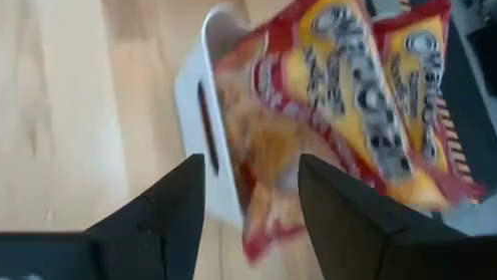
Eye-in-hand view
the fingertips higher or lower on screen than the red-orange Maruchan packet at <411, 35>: lower
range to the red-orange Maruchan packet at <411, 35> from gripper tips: 21 centimetres
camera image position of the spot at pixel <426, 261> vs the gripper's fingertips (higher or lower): lower
